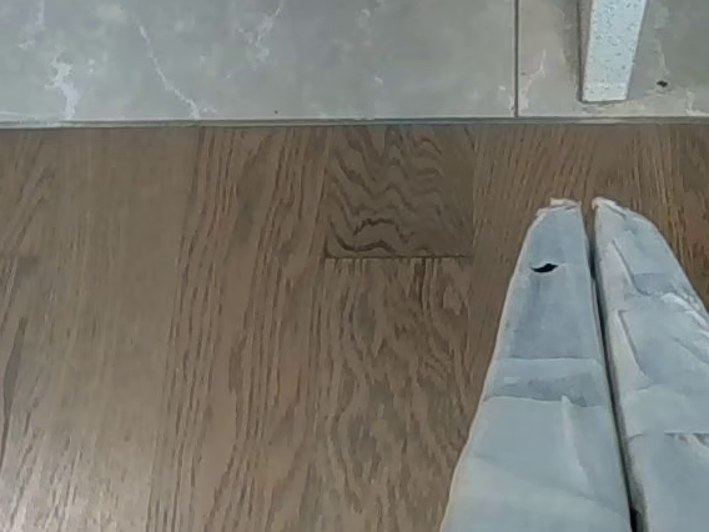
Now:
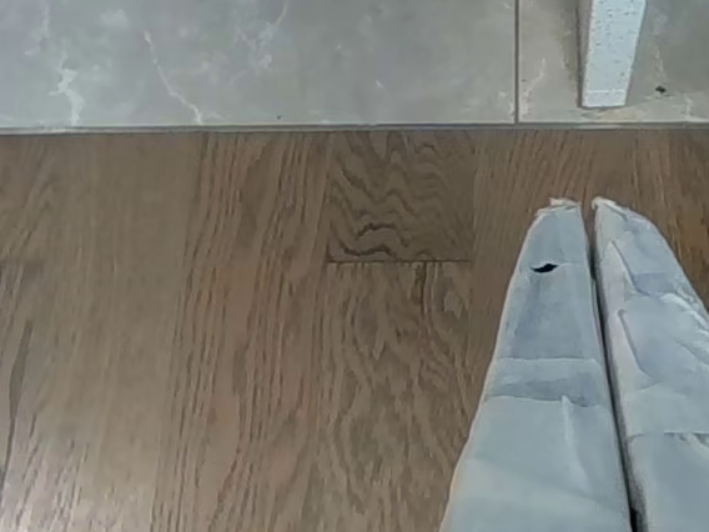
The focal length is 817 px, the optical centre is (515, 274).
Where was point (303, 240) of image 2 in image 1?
[301, 235]
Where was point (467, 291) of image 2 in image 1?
[466, 287]
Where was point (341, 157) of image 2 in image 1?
[339, 152]
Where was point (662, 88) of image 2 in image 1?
[663, 82]
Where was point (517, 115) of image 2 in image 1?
[517, 109]
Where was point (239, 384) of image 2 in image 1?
[235, 381]
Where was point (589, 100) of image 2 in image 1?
[590, 94]
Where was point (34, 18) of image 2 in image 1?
[28, 11]
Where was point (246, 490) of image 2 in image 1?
[243, 488]
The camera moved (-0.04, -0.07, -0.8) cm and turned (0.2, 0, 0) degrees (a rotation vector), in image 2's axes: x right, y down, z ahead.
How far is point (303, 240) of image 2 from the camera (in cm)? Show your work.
Match in image 1: (301, 235)
Lens distortion: small
Corrected for the turn = (301, 235) rotated by (-0.2, 0, 0) degrees = (301, 238)
Disparity in x = 301 - 303 = -2 px, too small to triangulate
Depth ≈ 74.0 cm
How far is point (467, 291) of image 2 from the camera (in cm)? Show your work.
Match in image 1: (466, 287)
Lens distortion: small
Corrected for the turn = (466, 287) rotated by (-0.2, 0, 0) degrees = (466, 290)
Disparity in x = 466 - 467 = -1 px, too small to triangulate
Depth ≈ 72.5 cm
